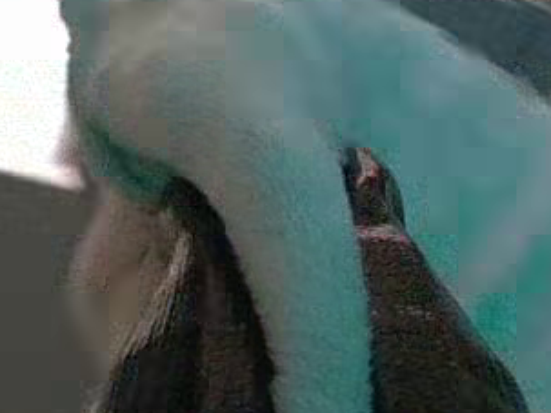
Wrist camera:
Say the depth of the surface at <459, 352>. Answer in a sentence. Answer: It's about 6 cm away.
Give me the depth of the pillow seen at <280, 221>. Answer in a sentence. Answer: It's roughly 6 cm from the lens.
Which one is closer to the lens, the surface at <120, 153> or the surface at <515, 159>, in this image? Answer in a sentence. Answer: The nearer one is the surface at <120, 153>.
